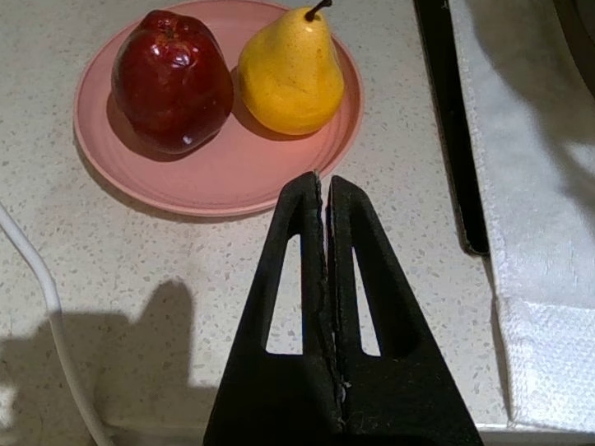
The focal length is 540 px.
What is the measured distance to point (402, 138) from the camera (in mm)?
367

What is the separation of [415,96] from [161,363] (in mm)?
251

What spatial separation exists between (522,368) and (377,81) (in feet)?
0.707

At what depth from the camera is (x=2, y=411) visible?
0.263 m

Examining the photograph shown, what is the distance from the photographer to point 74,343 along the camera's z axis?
283 mm

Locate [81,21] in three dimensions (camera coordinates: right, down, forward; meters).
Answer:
(-0.169, -0.158, 0.405)

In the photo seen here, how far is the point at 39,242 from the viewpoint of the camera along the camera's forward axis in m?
0.311

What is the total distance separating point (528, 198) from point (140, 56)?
250 millimetres

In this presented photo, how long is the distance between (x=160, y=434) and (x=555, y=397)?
20.3 centimetres

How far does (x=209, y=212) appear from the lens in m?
0.310

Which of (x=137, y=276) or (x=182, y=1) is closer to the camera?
(x=137, y=276)

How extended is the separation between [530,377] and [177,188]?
0.227 metres

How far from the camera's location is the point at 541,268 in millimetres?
319

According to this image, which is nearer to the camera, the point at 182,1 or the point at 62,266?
the point at 62,266

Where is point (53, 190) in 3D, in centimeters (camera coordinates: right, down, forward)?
(-15.5, -2.1, 33.0)

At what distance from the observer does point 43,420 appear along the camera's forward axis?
26.2cm

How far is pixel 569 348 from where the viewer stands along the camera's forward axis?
0.976ft

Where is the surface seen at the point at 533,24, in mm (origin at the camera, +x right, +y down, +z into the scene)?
(181, -153, 418)

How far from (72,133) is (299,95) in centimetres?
15.7

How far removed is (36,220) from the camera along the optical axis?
0.319m
